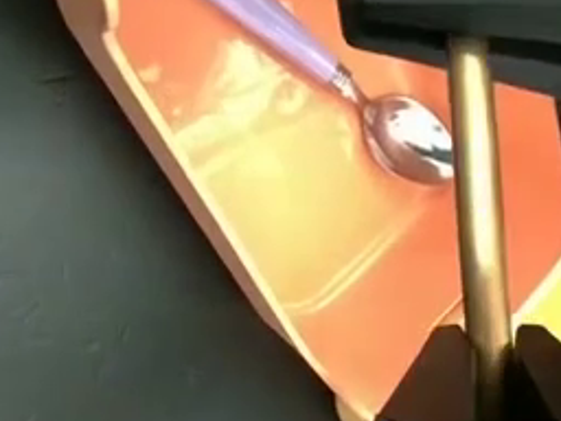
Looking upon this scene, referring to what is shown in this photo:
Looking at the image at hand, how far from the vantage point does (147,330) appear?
283 mm

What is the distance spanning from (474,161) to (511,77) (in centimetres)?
3.1

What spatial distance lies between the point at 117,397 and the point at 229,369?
0.048m

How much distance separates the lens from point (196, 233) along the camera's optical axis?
0.286 metres

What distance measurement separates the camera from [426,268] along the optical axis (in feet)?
1.050

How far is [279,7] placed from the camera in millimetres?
274

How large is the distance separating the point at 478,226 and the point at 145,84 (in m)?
0.186

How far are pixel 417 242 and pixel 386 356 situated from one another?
2.71 inches

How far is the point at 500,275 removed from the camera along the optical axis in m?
0.093

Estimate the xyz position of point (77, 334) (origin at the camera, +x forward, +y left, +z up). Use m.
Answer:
(0.268, 0.070, -0.044)

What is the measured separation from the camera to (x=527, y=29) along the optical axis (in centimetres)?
10.2

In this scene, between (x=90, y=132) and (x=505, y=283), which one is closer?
(x=505, y=283)

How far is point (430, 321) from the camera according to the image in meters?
0.296

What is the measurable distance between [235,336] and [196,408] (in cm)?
3.4

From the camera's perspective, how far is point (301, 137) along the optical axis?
0.983 feet

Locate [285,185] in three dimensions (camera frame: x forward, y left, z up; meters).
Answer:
(0.300, -0.004, 0.010)

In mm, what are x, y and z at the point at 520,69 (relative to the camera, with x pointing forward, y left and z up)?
(115, -40, 24)

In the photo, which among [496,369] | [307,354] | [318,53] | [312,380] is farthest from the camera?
[312,380]

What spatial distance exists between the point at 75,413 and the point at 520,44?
223mm

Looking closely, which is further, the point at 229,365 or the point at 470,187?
the point at 229,365

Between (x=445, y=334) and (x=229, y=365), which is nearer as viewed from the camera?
(x=445, y=334)

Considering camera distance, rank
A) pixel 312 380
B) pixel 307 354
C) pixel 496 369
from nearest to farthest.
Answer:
pixel 496 369 < pixel 307 354 < pixel 312 380

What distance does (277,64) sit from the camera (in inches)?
11.29
